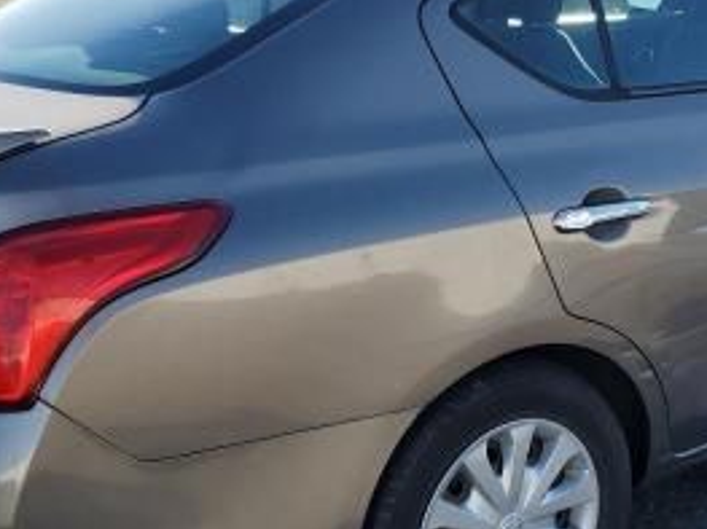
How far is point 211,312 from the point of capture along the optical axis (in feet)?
7.11

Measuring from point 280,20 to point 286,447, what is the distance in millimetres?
793

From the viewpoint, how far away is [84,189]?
217 cm

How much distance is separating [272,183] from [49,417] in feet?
1.72

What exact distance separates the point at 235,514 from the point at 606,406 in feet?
2.82

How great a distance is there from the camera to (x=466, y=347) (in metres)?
2.42

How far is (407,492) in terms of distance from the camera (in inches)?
96.1

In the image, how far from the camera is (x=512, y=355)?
256cm

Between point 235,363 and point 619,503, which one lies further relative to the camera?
point 619,503

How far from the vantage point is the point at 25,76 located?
2714 millimetres

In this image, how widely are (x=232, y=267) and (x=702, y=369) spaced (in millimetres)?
1179

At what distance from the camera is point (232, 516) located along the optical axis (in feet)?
7.48

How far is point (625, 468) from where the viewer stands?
2.77 metres

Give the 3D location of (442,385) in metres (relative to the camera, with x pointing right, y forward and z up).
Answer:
(0.16, 2.41, -0.22)

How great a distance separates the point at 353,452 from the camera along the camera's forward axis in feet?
7.69

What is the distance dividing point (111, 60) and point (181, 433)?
85 centimetres

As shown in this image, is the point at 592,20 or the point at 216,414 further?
the point at 592,20

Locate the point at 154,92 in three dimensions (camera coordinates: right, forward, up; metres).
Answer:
(-0.35, 2.40, 0.31)

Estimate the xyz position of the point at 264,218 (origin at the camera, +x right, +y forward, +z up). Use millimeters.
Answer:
(-146, 2227, 76)

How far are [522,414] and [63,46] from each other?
1.23 meters
